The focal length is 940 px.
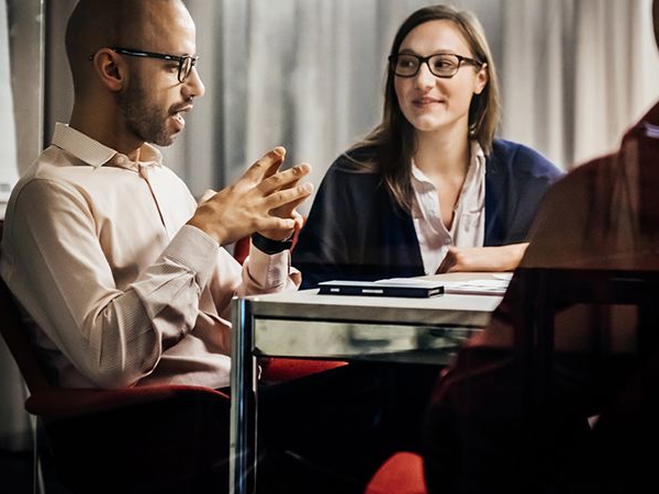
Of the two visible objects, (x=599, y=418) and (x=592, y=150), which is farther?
(x=592, y=150)

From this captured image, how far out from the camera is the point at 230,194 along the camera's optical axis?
6.17 ft

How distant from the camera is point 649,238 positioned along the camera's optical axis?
1.36 metres

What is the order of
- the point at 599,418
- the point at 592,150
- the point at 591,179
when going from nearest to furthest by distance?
the point at 599,418
the point at 591,179
the point at 592,150

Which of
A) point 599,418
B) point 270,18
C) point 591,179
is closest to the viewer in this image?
point 599,418

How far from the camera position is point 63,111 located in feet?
6.76

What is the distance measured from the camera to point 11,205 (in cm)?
186

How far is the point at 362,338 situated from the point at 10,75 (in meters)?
1.30

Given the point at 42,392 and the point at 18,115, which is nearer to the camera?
the point at 42,392

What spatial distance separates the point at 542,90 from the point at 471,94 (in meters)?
0.14

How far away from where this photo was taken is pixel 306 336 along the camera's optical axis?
1383 mm

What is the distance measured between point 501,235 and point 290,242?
433 mm

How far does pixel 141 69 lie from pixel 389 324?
931 millimetres

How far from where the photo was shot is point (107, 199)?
188cm

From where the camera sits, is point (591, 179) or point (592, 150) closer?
point (591, 179)

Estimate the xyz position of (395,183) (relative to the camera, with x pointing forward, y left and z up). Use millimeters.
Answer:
(1927, -137, 130)

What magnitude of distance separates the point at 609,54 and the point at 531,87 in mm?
153

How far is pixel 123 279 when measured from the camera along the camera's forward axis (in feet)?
6.05

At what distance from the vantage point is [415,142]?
1911 mm

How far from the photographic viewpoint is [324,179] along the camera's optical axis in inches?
76.7

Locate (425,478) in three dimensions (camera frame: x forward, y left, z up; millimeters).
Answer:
(1105, -113, -273)

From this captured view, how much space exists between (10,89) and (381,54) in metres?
0.92

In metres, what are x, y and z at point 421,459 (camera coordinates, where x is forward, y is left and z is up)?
(1.24, -0.12, -0.28)
